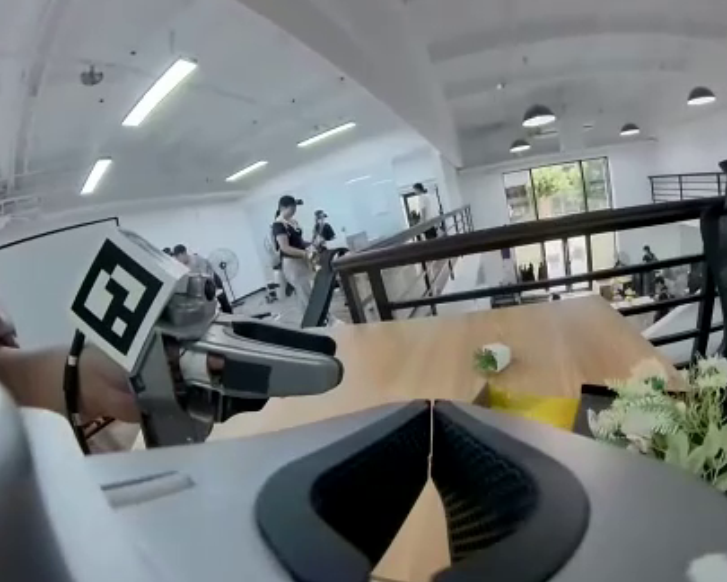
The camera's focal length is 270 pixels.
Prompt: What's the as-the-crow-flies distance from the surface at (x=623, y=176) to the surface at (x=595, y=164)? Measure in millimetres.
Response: 807mm

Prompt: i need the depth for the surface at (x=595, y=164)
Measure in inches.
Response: 182.5in

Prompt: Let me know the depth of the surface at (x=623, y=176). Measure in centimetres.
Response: 426.0cm

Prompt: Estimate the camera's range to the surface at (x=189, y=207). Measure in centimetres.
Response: 539.1cm

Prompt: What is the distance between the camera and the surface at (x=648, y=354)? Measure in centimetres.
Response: 35.9cm

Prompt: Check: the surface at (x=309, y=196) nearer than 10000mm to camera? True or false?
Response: true

